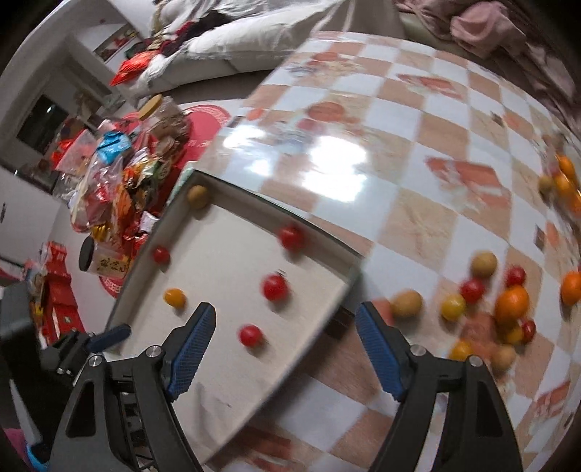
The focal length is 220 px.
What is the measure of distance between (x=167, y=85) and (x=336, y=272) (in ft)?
7.36

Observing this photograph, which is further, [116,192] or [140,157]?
[140,157]

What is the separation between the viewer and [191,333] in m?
0.09

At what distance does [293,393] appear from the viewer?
0.544ft

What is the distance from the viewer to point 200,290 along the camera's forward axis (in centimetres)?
21.6

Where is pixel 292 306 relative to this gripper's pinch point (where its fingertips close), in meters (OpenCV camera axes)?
(0.005, 0.013, 0.056)

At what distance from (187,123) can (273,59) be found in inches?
24.98

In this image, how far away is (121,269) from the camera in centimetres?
50.5

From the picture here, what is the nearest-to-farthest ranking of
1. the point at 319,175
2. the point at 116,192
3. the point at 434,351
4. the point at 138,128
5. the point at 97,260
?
the point at 434,351 < the point at 319,175 < the point at 97,260 < the point at 116,192 < the point at 138,128

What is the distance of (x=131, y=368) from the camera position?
0.202ft

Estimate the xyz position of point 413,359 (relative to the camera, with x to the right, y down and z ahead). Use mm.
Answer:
(48, 41, 66)

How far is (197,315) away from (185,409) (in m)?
0.18

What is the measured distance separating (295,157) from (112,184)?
2.089 ft

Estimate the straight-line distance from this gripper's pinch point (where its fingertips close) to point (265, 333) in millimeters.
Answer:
69

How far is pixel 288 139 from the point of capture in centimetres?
24.5

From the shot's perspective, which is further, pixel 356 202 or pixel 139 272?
pixel 139 272

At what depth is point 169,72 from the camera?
1.16 m

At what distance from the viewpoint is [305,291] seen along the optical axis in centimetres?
18.6

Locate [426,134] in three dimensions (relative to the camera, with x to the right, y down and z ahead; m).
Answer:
(0.159, -0.128, 0.191)

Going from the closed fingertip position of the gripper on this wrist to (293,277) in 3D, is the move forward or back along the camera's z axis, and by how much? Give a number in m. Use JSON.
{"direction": "forward", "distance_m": 0.064}

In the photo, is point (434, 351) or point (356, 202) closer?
point (434, 351)

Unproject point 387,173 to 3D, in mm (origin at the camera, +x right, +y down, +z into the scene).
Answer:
(100, -74, 195)

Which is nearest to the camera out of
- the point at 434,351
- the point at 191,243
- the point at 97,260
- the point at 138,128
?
the point at 434,351

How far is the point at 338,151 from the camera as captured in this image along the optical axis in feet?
0.72

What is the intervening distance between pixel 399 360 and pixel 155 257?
266 mm

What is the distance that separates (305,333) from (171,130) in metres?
0.72

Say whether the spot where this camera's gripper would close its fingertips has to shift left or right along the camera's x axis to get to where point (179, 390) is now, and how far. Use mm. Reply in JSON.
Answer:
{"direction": "left", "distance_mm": 40}
